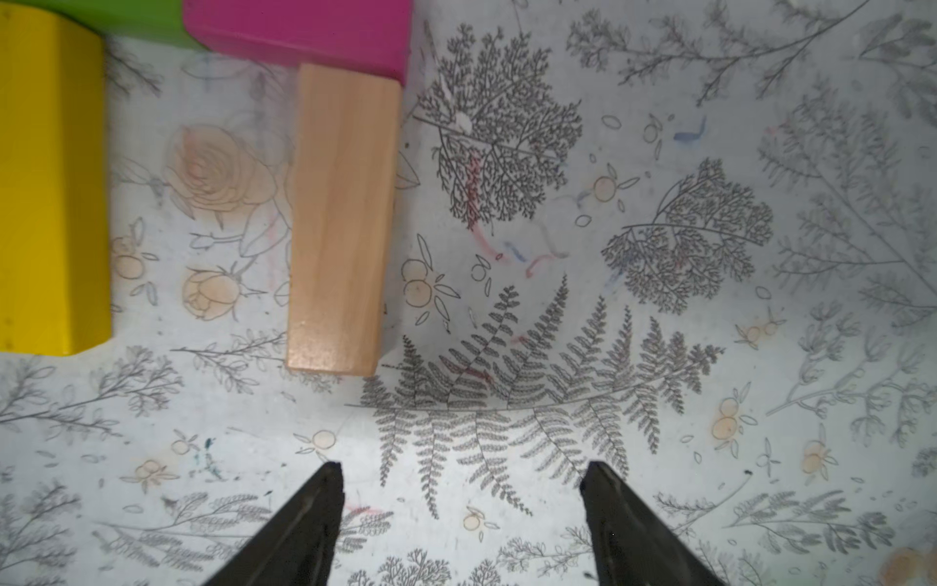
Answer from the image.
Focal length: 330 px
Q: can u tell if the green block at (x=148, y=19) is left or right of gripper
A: left
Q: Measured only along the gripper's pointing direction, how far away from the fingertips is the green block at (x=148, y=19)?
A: 0.046 m
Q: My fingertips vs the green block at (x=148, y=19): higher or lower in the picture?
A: lower
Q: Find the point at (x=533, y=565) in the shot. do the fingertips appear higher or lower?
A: higher
